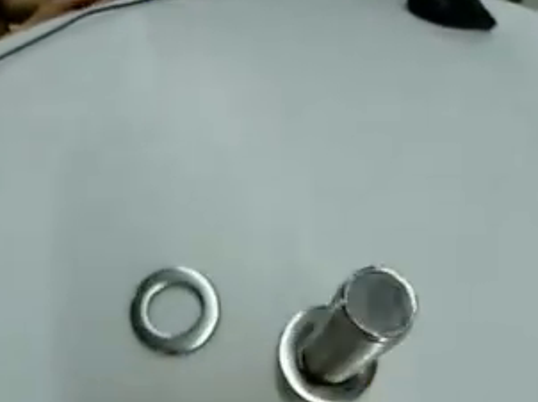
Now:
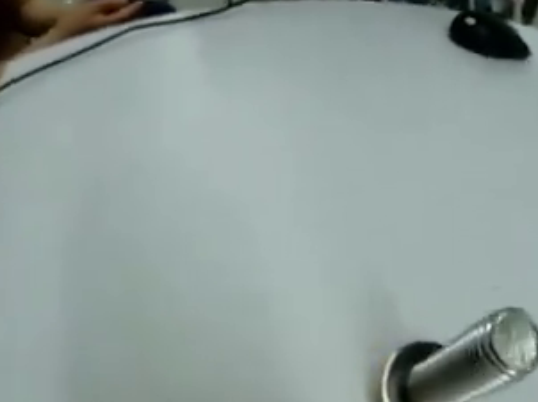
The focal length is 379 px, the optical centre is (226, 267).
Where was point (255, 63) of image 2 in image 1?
[205, 39]
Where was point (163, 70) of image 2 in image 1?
[116, 51]
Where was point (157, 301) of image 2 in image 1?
[92, 267]
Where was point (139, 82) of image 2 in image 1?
[93, 64]
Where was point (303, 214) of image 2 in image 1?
[234, 181]
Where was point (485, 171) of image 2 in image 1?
[433, 137]
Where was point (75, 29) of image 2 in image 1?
[52, 13]
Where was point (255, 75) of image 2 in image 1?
[203, 51]
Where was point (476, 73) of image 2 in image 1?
[436, 43]
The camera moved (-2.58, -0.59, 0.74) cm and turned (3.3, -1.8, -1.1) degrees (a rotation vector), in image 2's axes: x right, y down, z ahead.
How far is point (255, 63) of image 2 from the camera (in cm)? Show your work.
Match in image 1: (205, 39)
Lens distortion: too large to triangulate
Estimated depth ≈ 24.1 cm
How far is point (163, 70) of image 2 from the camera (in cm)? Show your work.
Match in image 1: (116, 51)
Lens distortion: too large to triangulate
Estimated depth ≈ 24.4 cm
